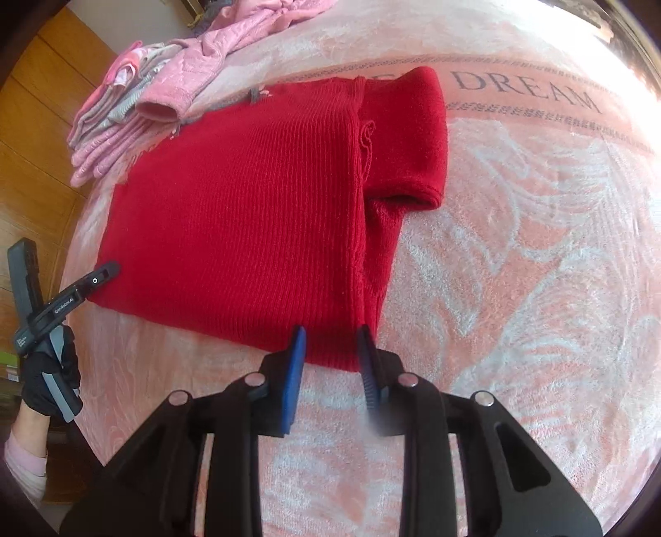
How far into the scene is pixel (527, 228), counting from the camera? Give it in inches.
Roughly 5.0 in from the viewpoint.
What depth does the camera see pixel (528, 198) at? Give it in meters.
Close to 0.130 m.
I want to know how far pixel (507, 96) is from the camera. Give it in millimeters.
The camera is 156 mm from pixel (507, 96).
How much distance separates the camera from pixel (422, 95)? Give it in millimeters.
About 153 mm from the camera.
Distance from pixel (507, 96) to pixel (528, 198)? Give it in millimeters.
Around 126 mm, point to point.
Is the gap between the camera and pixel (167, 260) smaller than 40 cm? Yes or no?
Yes
